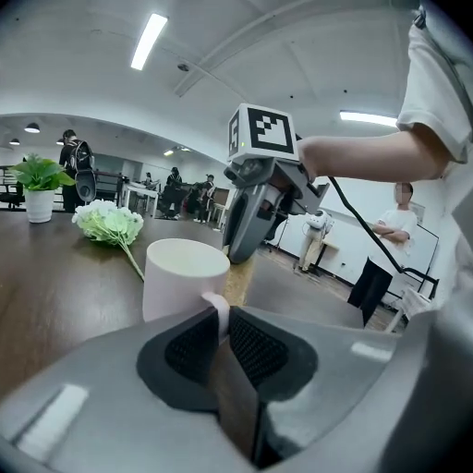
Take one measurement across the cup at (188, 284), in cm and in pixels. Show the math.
Physical size ≈ 6.8 cm
Opposite edges: (145, 279), (223, 288)
Size in pixels = √((223 - 145)² + (288 - 279)²) = 79 px
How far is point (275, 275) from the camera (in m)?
0.358
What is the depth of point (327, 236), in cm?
282.2
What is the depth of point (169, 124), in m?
2.700
